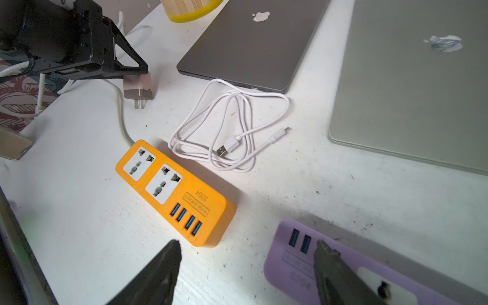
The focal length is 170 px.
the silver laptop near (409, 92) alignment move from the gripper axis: right by 186mm / up by 58mm
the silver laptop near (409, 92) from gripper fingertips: 239mm
